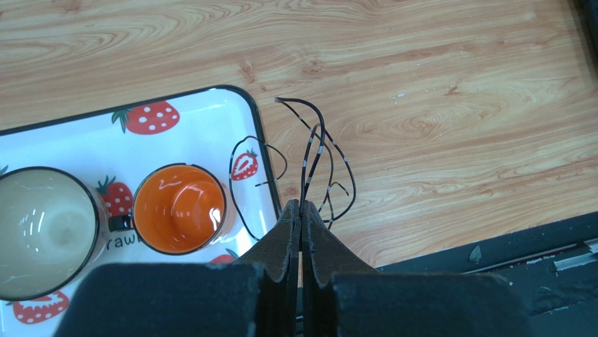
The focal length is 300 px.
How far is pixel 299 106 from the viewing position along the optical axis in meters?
0.40

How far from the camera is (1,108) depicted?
382mm

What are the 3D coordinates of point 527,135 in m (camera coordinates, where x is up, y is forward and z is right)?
(0.049, 0.414, 0.310)

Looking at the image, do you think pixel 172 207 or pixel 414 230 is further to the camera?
pixel 414 230

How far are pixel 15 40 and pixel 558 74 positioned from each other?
75.0cm

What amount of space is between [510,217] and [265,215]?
1.047 ft

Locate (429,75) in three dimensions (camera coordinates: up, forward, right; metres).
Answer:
(0.134, 0.421, 0.176)

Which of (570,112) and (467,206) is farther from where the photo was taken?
(570,112)

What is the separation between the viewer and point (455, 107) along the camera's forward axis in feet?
1.36

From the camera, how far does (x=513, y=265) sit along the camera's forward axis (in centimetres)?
38.4

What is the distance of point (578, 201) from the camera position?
0.40m

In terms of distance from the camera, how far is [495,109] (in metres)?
0.42

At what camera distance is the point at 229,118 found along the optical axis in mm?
390

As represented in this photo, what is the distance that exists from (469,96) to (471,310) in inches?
18.12

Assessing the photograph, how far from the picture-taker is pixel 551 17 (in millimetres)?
447

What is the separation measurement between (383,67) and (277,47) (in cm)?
14.8

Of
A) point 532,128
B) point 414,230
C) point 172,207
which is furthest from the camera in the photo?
point 532,128

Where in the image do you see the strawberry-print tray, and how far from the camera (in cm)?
[197, 133], 38.6 cm
